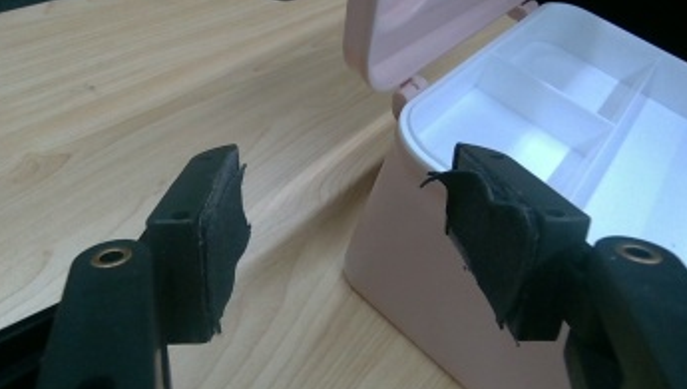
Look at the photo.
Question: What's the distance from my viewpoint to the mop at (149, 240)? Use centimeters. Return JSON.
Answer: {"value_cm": null}

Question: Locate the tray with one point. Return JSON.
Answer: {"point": [590, 138]}

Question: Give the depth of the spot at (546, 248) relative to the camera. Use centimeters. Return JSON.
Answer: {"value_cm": 7.7}

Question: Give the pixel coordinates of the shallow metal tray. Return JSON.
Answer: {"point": null}

